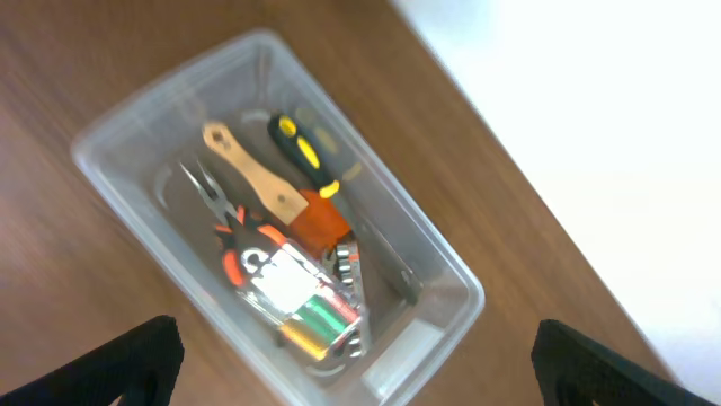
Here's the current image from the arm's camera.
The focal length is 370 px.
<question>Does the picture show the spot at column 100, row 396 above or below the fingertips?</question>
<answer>Below</answer>
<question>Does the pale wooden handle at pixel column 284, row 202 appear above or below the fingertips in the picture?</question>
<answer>Above</answer>
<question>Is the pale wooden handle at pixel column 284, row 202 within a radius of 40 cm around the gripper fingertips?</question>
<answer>Yes</answer>
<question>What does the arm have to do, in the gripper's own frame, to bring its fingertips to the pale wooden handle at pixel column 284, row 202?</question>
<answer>Left 7.8 cm, down 8.8 cm, forward 27.4 cm</answer>
